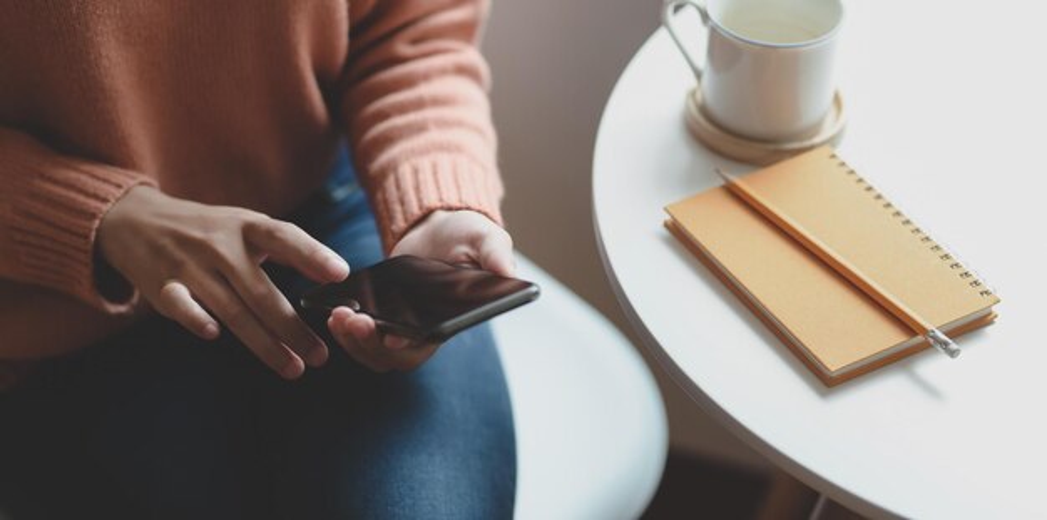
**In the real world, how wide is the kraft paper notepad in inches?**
About 4.2 inches.

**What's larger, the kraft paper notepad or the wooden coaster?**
The kraft paper notepad.

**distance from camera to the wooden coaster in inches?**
About 42.8 inches.

